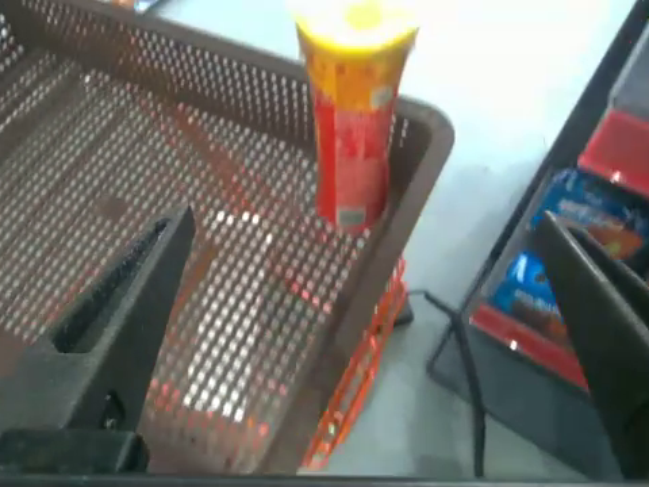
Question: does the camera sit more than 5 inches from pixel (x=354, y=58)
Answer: Yes

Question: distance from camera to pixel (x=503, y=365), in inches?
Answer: 37.4

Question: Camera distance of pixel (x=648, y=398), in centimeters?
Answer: 8.3

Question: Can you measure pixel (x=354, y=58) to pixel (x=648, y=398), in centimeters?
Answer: 19.7

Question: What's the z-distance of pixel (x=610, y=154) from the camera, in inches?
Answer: 12.0

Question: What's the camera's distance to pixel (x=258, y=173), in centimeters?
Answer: 44.0

